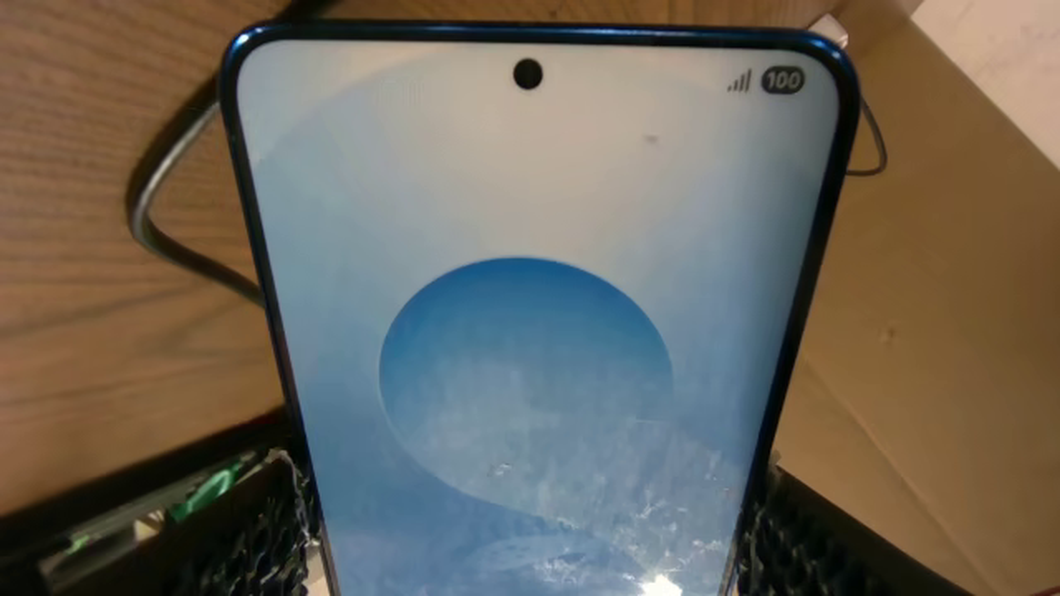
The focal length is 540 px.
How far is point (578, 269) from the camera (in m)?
0.075
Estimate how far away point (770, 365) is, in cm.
8.0
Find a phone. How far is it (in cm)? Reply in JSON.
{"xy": [539, 192], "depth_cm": 7.1}
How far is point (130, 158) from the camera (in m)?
0.130
